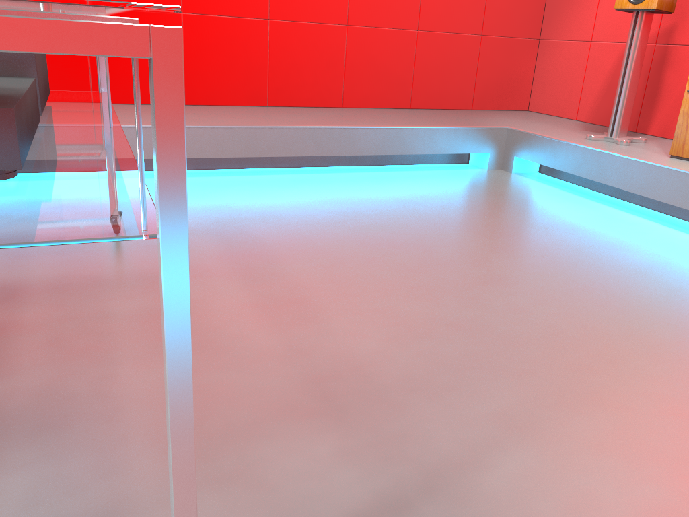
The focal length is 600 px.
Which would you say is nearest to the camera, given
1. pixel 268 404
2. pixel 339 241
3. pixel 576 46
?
pixel 268 404

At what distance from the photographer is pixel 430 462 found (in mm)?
1028

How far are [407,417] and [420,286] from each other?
0.67 m

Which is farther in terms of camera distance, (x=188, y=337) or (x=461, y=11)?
(x=461, y=11)

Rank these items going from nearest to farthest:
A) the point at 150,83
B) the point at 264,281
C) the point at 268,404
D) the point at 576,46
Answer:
the point at 150,83 < the point at 268,404 < the point at 264,281 < the point at 576,46

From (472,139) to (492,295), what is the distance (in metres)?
1.85

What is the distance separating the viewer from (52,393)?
1149 millimetres

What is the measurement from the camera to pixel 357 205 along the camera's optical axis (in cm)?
258

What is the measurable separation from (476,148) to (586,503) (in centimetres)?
270

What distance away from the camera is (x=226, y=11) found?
3.41 metres

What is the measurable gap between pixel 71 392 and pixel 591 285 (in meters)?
1.49

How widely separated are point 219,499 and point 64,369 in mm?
514

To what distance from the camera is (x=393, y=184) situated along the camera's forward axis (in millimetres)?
3015

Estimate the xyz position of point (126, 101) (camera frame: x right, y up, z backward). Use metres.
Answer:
(-1.23, 0.89, -3.36)

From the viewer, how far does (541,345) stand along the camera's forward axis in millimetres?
1460

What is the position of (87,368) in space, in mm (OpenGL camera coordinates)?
(-533, -228, -1239)

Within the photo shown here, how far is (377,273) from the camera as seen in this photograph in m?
1.84

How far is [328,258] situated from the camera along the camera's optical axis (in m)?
1.94

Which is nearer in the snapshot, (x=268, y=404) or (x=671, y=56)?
(x=268, y=404)

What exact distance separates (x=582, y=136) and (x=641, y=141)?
296 mm

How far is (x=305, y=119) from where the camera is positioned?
3231mm

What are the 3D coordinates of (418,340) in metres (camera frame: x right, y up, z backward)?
(0.18, -0.20, -1.44)

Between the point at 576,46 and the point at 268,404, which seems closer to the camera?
the point at 268,404
